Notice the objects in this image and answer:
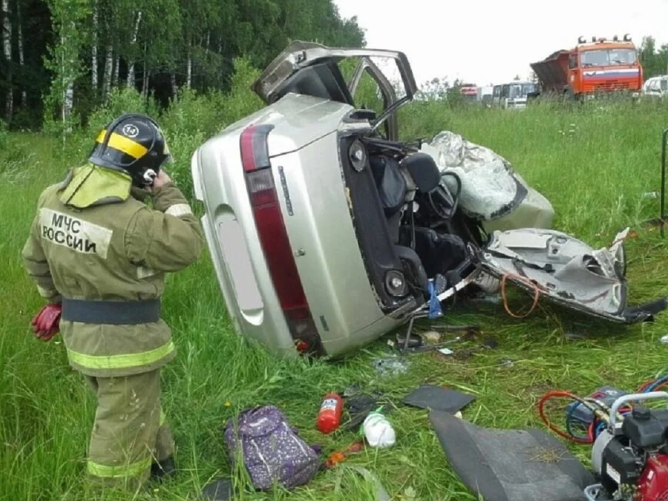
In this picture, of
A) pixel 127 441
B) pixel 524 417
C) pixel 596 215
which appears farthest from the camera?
pixel 596 215

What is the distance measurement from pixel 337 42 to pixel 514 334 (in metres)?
45.2

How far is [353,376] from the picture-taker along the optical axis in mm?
3376

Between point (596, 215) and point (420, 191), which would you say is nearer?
point (420, 191)

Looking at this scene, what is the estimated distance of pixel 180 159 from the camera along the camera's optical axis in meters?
6.30

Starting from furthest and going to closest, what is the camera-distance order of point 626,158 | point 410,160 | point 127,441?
1. point 626,158
2. point 410,160
3. point 127,441

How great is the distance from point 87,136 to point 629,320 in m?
6.89

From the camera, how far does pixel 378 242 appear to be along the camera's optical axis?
11.2ft

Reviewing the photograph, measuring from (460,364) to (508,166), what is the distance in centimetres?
197

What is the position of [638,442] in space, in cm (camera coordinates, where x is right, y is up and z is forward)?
(89, -56, 203)

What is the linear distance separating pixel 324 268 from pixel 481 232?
2.10m

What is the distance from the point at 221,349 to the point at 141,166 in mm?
1255

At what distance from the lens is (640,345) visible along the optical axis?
3.55m

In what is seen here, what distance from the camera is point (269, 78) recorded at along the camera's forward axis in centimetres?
428

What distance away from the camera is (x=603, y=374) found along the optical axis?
3.27 m

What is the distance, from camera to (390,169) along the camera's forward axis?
378 cm

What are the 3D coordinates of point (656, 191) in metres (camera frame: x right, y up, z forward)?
(2.86, 0.52, 6.08)

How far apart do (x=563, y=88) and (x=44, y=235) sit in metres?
19.6

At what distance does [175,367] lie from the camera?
11.2ft

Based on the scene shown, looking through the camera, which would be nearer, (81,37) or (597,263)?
(597,263)

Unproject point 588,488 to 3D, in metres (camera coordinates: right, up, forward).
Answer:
(0.82, -0.77, 2.23)

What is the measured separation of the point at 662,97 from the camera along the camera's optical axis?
971cm

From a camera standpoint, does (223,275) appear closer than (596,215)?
Yes
